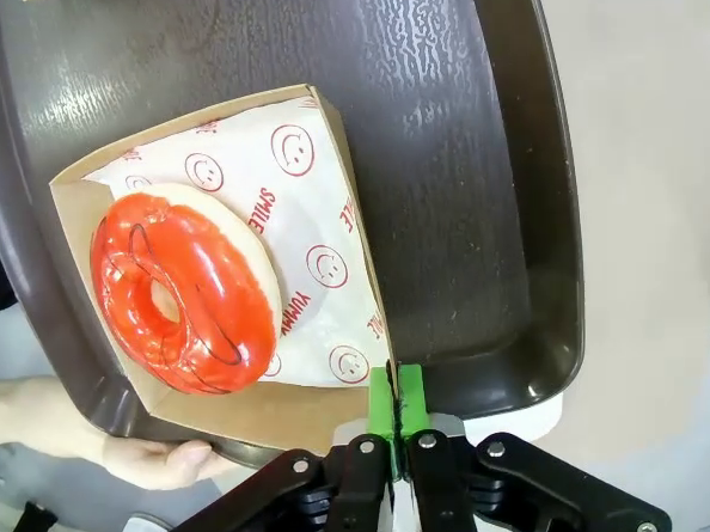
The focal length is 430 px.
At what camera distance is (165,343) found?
0.168 m

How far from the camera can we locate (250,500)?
0.085 metres

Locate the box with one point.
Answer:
(251, 411)

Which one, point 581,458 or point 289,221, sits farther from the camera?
point 581,458

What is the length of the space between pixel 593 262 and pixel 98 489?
3.119 metres

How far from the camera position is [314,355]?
190 millimetres

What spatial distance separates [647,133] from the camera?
34.4 centimetres

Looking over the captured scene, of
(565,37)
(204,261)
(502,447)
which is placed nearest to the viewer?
(502,447)

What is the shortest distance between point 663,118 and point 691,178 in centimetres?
7.6

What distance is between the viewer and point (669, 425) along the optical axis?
494 mm

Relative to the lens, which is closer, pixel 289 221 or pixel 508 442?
pixel 508 442

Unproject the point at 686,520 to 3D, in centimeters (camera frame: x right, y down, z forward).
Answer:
(180.3, 138.5, 154.4)

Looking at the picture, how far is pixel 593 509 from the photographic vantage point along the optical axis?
0.069 m

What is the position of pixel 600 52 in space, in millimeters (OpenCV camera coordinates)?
(226, -197, 320)

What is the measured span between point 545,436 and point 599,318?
188 mm

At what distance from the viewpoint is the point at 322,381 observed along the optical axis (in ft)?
0.646

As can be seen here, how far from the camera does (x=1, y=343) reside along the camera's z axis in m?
1.863

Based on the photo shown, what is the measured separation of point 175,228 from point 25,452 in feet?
11.439
